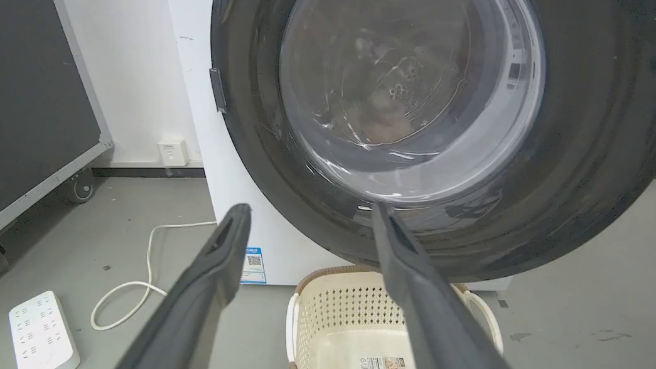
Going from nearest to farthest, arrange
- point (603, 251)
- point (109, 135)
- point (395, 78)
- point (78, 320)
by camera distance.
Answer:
point (395, 78)
point (78, 320)
point (603, 251)
point (109, 135)

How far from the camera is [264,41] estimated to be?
1.377ft

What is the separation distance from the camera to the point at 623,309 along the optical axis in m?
0.657

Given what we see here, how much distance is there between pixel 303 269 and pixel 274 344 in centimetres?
15.7

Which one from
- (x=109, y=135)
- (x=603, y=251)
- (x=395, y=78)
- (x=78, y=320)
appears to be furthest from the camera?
(x=109, y=135)

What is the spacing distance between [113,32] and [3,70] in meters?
0.335

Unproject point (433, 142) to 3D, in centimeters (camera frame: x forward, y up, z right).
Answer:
(52.7, 7.0, 17.7)

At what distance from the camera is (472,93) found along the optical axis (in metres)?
0.484

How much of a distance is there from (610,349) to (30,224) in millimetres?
1620

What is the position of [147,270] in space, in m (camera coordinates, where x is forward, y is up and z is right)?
(0.774, -0.228, -0.476)

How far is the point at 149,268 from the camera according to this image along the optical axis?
776mm

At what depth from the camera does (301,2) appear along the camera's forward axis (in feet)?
1.357

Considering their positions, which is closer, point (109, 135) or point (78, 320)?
point (78, 320)

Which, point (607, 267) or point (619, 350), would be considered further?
point (607, 267)

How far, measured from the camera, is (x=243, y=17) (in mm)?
394

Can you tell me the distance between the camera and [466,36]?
0.447 m

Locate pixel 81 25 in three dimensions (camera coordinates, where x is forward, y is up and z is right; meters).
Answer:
(0.941, 0.519, -0.798)

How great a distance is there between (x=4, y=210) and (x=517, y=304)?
1.275 meters

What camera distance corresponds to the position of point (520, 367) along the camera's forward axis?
1.814 ft

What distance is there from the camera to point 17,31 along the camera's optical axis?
75.8cm

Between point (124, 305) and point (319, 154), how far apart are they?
1.935 feet

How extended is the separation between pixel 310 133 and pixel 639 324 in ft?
2.590

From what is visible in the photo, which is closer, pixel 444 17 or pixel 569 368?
pixel 444 17
